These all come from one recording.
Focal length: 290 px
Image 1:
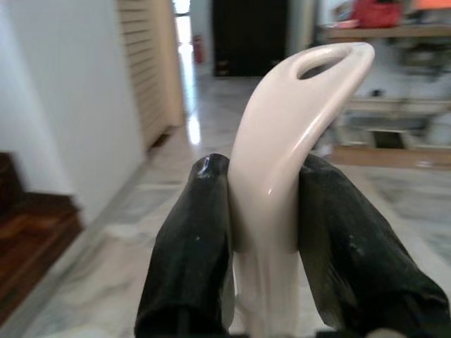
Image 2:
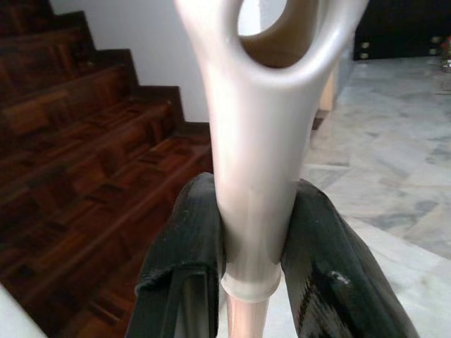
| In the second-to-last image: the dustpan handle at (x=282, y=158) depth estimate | 6.8 centimetres. |
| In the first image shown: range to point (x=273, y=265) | 8.1 centimetres. |
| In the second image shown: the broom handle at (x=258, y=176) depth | 6.4 centimetres. |
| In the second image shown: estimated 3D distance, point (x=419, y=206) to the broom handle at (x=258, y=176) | 134.2 centimetres. |
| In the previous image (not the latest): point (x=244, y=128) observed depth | 7.6 centimetres. |
